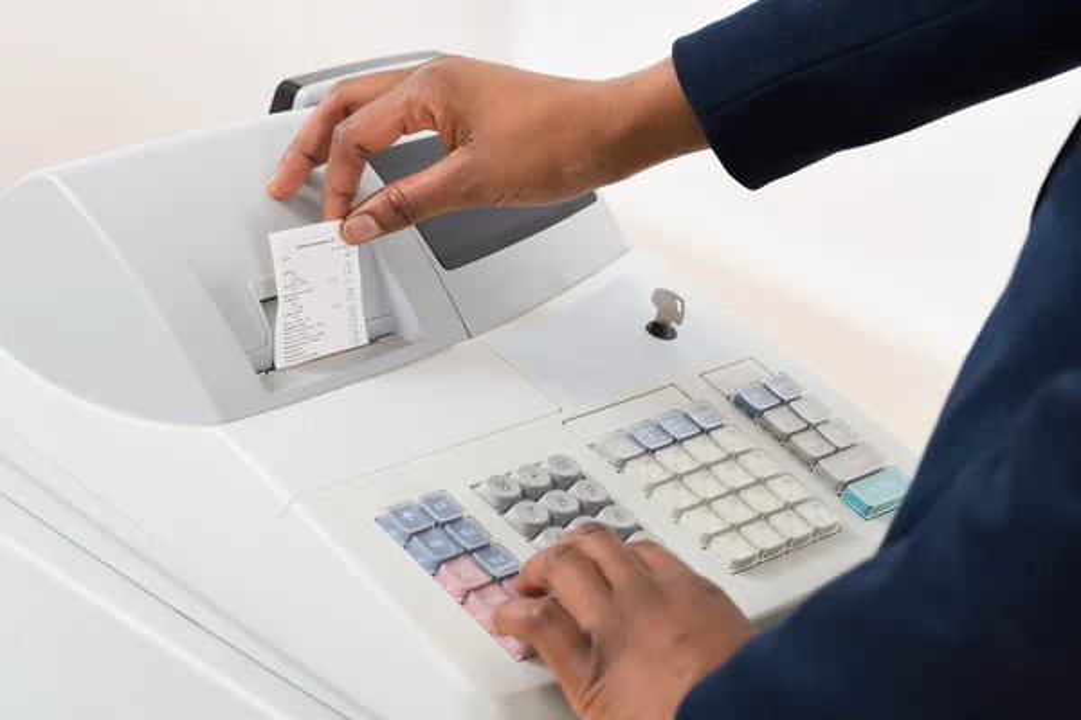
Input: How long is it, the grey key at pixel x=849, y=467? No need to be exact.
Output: Approximately 3 centimetres.
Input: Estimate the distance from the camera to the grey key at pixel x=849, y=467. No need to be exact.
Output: It's about 115 centimetres away.
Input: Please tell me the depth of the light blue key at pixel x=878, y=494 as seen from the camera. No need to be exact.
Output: I'd estimate 114 centimetres.
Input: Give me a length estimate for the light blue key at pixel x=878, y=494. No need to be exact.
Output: 3 centimetres.
